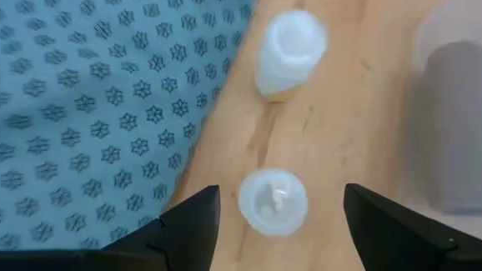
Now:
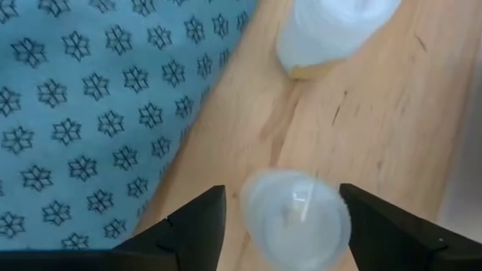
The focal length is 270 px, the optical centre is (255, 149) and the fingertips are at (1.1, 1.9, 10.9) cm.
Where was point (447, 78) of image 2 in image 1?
[388, 90]
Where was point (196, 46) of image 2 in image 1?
[194, 87]
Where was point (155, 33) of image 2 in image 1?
[166, 82]
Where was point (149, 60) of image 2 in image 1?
[162, 100]
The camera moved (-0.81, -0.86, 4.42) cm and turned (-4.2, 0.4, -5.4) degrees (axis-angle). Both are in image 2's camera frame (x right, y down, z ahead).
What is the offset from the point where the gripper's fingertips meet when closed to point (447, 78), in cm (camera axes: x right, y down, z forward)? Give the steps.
Same point in image 1: (388, 90)
Lens distortion: small
With the camera's turn undone = (388, 90) rotated by (4.2, -0.4, 5.4) degrees = (394, 82)
Shift in x = 394 - 447 = -53 px
Pixels from centre = 394 - 255 = 139 px
Depth = (focal length · move right - pixels from centre · move ahead) / shift = (270 · (-0.81) - 139 · 4.42) / (-53) = (-218.7 - 614.38) / (-53) = -833.08 / (-53) = 15.7 cm
Right of the camera = (x - centre x) · depth / focal length = (447 - 255) · 15.7 / 270 = 11.2 cm
Down from the camera = (y - centre y) · depth / focal length = (78 - 149) · 15.7 / 270 = -4.1 cm
Offset = (right, down, depth) - fingertips = (11.2, -4.1, 15.7) - (1.1, 1.9, 10.9) = (10.1, -6.0, 4.8) cm
Between the fingers? no
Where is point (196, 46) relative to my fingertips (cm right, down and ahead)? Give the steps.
Same point in image 1: (194, 87)
Lens distortion: small
With the camera's turn undone = (194, 87) rotated by (4.2, -0.4, 5.4) degrees = (198, 60)
Shift in y = 60 - 46 = 14 px
Pixels from centre = 60 - 149 = -89 px
Depth = (focal length · move down - pixels from centre · move ahead) / shift = (270 · (-0.86) - (-89) · 4.42) / 14 = (-232.2 - (-393.38)) / 14 = 161.18 / 14 = 11.5 cm
Right of the camera = (x - centre x) · depth / focal length = (196 - 255) · 11.5 / 270 = -2.5 cm
Down from the camera = (y - centre y) · depth / focal length = (46 - 149) · 11.5 / 270 = -4.4 cm
Offset = (right, down, depth) - fingertips = (-2.5, -4.4, 11.5) - (1.1, 1.9, 10.9) = (-3.6, -6.3, 0.6) cm
Between the fingers? no
